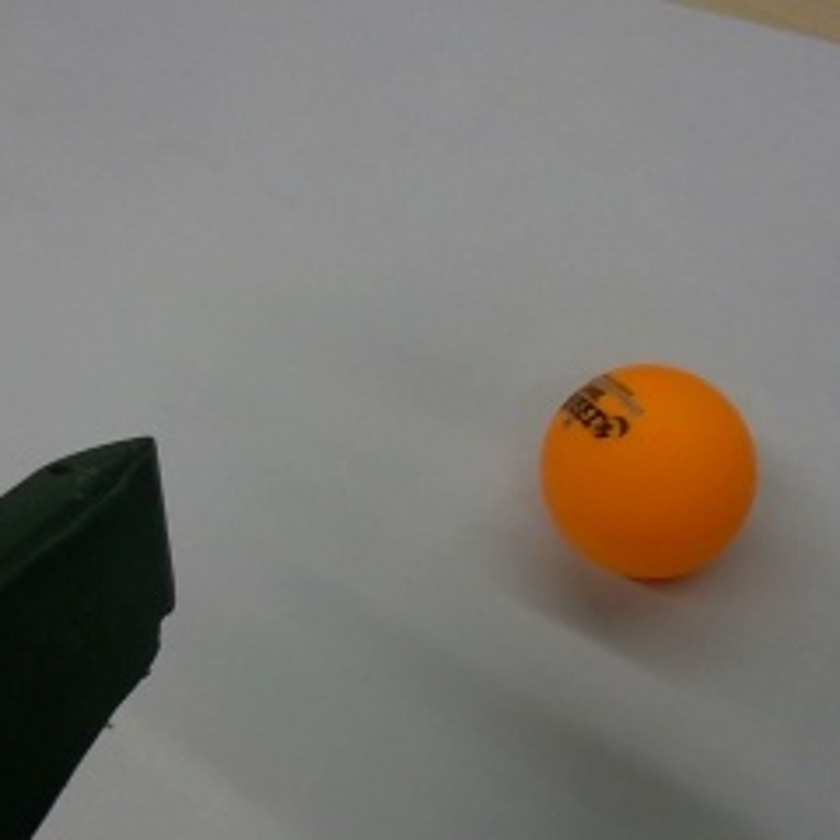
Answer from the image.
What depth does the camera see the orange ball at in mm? 127
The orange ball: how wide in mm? 37
